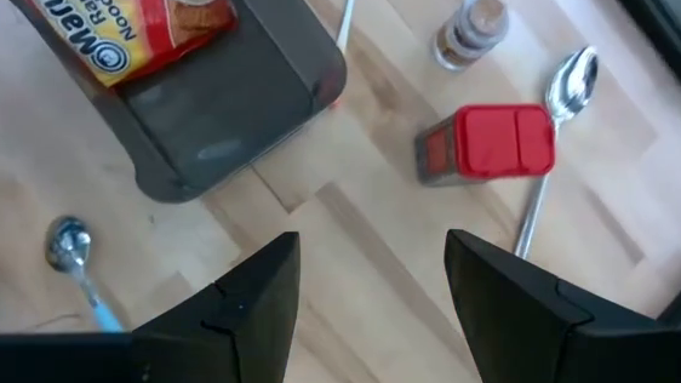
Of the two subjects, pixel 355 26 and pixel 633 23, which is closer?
pixel 355 26

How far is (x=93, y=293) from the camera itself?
0.278m

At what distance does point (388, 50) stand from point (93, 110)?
0.757 feet

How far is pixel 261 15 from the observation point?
1.011ft

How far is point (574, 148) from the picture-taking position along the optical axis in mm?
346

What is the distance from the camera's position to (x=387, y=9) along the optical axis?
1.075ft

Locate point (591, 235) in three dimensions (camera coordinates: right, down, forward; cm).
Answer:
(22.2, 3.9, 34.4)

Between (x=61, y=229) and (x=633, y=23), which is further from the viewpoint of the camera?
(x=633, y=23)

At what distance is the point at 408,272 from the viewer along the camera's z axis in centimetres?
31.7

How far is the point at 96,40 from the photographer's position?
24.6 cm

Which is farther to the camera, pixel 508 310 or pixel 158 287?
pixel 158 287

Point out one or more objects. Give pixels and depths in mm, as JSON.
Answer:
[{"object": "bin", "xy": [230, 108], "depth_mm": 301}, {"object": "small bottle", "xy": [473, 29], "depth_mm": 281}, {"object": "red-lidded jar", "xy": [490, 146], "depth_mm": 245}, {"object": "ramen packet", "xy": [127, 13], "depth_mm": 244}]

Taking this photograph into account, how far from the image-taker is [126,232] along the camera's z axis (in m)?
0.285

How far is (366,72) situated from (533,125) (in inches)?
5.37

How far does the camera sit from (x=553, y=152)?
0.825ft

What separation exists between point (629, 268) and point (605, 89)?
0.164 metres

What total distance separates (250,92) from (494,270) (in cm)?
26.4

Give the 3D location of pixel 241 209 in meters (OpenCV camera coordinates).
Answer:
(-0.075, 0.013, 0.299)
